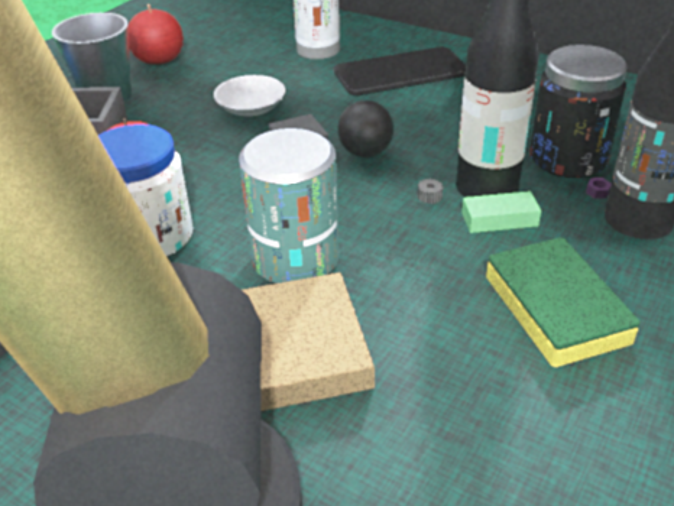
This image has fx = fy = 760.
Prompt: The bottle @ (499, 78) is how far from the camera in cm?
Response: 62.3

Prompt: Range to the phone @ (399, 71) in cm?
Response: 89.7

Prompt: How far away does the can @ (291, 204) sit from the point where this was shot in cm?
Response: 56.7

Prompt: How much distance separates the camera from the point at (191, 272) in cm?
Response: 40.0

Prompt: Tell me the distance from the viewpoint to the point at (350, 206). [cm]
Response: 70.8

